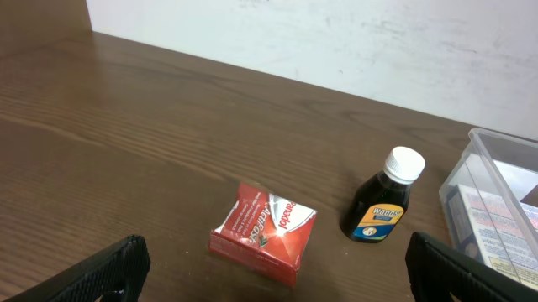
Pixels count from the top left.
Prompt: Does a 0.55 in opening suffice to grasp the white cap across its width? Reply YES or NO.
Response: NO.

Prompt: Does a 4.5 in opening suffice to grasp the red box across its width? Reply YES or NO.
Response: YES.

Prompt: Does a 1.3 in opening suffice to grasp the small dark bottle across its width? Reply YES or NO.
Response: NO.

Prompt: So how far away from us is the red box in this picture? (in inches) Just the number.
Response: 9.5

